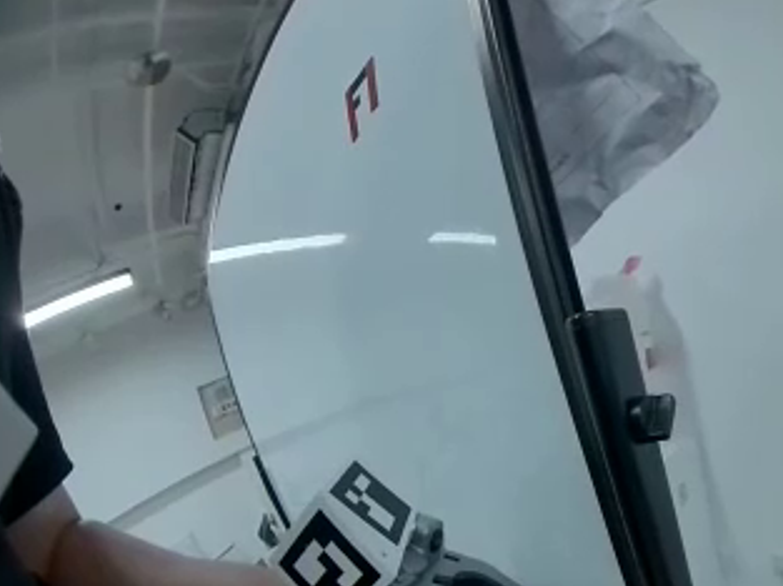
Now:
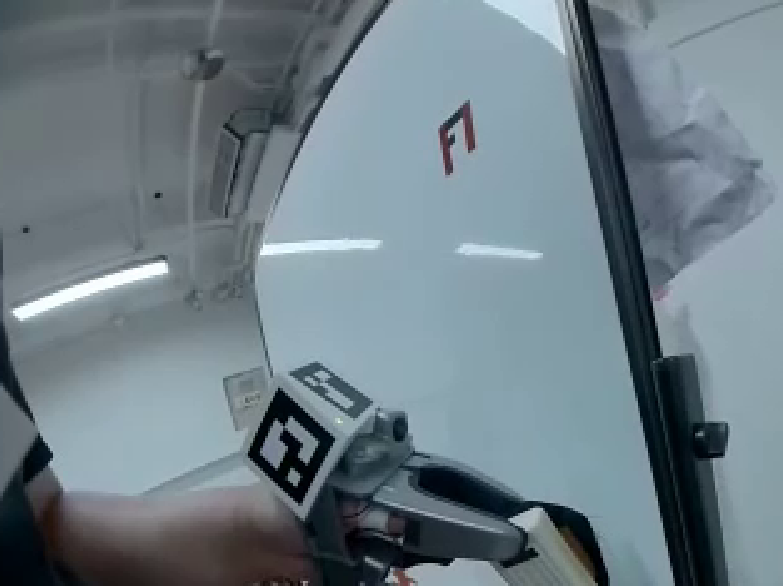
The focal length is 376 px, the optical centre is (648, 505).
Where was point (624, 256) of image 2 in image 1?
[529, 200]
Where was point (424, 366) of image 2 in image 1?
[348, 358]
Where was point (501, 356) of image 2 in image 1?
[415, 337]
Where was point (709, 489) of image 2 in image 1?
[653, 475]
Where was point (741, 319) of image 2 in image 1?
[717, 290]
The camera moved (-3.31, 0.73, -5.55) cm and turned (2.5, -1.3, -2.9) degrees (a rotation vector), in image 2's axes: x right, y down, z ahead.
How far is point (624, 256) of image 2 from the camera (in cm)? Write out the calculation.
Match in image 1: (529, 200)
Lens distortion: too large to triangulate
Depth ≈ 21.7 cm
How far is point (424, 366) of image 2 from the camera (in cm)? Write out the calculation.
Match in image 1: (348, 358)
Lens distortion: too large to triangulate
Depth ≈ 37.4 cm
